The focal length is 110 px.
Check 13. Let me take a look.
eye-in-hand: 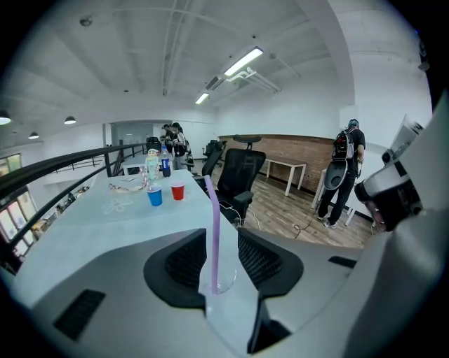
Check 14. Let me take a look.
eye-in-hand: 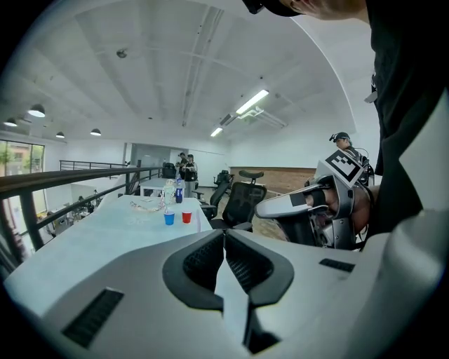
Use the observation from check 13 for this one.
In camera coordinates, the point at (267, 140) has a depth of 11.0 ft.
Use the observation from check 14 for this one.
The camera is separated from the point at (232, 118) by 10.6 ft.
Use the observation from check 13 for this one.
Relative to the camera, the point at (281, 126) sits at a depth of 9.2 ft.
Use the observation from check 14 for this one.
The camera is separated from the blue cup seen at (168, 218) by 1.8 ft.
